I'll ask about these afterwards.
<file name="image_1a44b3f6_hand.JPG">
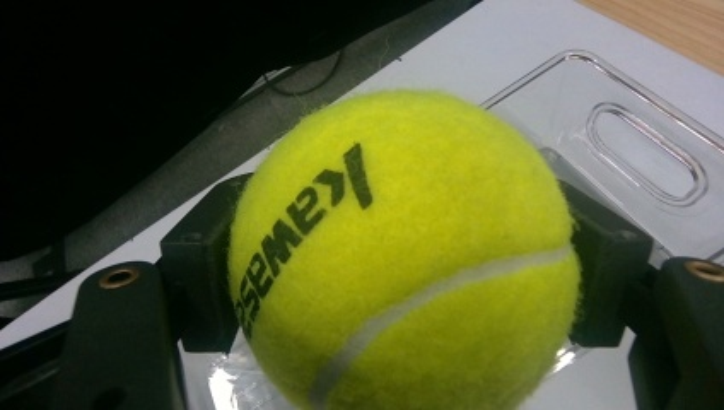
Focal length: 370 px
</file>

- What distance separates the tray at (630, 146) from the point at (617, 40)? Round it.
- 4 inches
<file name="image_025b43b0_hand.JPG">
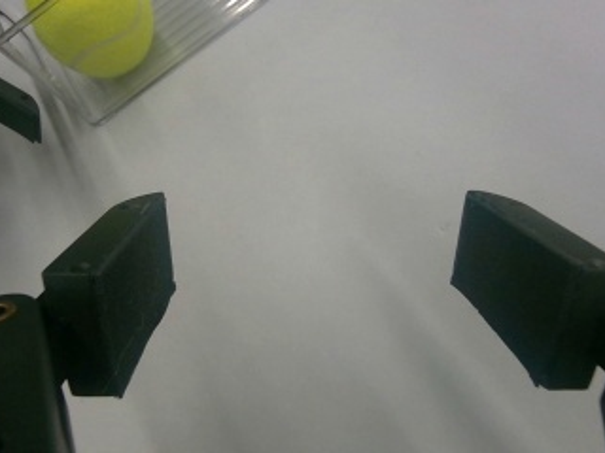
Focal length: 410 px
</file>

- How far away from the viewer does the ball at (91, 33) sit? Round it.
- 8 inches
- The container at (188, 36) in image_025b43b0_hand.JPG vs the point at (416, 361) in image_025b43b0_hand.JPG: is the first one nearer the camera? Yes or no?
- no
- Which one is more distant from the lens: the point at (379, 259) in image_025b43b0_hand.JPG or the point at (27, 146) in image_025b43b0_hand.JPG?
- the point at (27, 146) in image_025b43b0_hand.JPG
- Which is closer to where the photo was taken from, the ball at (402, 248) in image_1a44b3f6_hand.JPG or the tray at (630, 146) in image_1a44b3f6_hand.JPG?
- the ball
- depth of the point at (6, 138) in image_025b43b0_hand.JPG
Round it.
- 11 inches
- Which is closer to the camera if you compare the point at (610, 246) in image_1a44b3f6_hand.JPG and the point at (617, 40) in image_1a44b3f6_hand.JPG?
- the point at (610, 246) in image_1a44b3f6_hand.JPG
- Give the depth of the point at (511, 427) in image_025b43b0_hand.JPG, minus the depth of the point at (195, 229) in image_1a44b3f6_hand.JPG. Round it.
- 3 inches
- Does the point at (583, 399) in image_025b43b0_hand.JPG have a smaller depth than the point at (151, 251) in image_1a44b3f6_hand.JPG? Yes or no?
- yes
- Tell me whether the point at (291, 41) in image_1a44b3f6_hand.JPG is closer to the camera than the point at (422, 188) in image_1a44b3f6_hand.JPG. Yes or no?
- no
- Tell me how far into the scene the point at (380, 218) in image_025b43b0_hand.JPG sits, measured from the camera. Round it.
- 7 inches
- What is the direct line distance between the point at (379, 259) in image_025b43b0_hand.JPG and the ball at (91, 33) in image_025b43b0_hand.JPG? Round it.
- 8 inches
